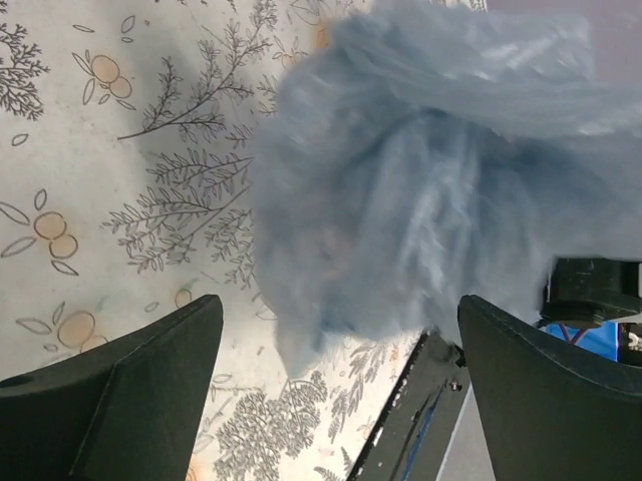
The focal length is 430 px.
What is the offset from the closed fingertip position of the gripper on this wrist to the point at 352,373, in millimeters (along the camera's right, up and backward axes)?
(14, -69, -139)

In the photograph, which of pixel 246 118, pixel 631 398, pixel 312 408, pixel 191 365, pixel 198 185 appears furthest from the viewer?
pixel 312 408

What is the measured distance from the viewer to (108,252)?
16.4 centimetres

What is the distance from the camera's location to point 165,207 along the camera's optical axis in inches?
7.15

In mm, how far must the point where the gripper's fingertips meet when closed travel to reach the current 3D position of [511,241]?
66

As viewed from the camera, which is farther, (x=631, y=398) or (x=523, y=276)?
(x=523, y=276)

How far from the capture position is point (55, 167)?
15.0 centimetres

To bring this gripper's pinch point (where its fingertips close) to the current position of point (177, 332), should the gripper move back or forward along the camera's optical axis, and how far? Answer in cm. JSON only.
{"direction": "back", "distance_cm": 3.7}

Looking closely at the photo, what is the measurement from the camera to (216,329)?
0.477ft

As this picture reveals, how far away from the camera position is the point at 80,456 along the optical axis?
73 mm

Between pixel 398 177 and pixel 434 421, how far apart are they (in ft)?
1.045

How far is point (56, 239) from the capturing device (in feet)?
0.492

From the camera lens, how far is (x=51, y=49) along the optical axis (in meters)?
0.150

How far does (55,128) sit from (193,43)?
7.3cm

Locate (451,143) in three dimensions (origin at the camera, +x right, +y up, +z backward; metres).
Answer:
(0.045, 0.033, -0.145)

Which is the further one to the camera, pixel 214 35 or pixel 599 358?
pixel 214 35

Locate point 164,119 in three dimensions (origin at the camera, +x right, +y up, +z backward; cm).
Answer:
(-6.4, 5.0, -18.2)

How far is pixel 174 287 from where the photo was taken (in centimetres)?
18.4

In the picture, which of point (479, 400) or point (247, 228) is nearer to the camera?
point (479, 400)

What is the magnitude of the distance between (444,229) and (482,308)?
0.110 feet

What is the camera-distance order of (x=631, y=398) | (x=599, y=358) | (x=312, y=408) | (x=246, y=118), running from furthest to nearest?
(x=312, y=408), (x=246, y=118), (x=599, y=358), (x=631, y=398)

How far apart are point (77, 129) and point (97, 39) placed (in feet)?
0.115

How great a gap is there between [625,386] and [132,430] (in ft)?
0.302

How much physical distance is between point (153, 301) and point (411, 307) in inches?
4.04

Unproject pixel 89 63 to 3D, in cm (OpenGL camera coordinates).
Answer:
(-8.2, 6.3, -15.9)

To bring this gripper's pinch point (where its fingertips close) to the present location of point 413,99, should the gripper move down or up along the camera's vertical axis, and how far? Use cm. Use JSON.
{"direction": "up", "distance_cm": 6.6}

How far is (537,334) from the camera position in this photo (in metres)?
0.101
